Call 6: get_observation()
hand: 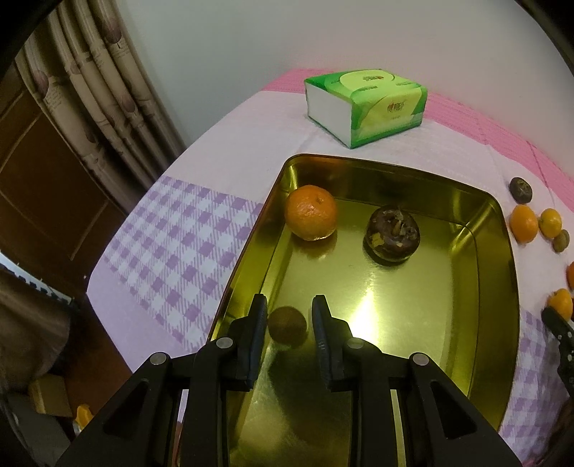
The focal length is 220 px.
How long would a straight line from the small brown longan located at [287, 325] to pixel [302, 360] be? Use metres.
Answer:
0.03 m
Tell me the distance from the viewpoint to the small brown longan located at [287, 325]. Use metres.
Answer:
0.14 m
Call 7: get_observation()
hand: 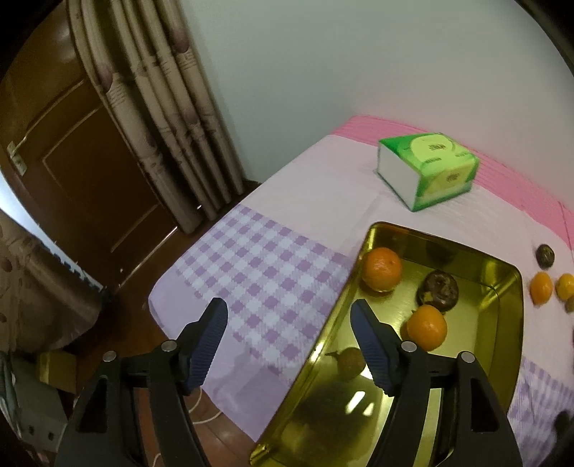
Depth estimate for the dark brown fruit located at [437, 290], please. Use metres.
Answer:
0.16 m
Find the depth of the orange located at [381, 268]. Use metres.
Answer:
0.18 m
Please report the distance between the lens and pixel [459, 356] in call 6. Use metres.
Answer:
0.11 m
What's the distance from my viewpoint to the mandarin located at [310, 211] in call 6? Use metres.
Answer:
0.15 m
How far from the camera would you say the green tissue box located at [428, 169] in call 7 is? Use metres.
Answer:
0.21 m
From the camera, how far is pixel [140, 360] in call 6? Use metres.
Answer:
0.14 m
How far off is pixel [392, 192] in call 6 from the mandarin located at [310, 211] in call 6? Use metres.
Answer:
0.07 m
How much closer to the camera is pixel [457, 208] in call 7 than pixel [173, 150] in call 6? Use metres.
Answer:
0.64 m
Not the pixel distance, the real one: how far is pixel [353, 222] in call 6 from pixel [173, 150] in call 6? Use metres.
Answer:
1.02 m
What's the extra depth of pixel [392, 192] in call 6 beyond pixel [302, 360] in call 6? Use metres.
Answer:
0.03 m
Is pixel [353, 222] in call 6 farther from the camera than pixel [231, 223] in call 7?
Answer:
no
